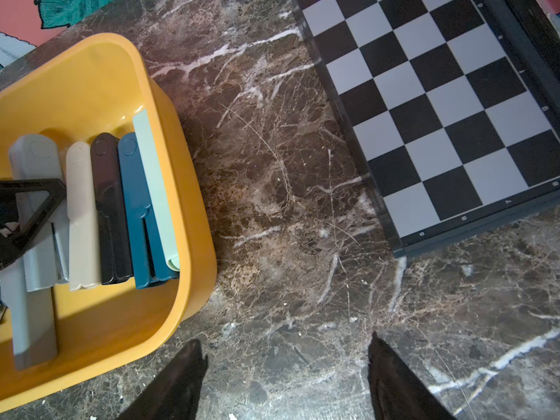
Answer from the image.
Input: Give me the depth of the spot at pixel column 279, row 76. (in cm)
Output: 24.4 cm
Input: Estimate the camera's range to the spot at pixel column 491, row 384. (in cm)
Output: 16.4 cm
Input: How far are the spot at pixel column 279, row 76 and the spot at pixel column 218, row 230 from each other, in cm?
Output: 15.8 cm
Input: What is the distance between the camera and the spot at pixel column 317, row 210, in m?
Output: 0.213 m
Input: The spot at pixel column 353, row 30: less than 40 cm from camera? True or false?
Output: True
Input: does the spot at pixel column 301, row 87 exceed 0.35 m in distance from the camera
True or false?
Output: False
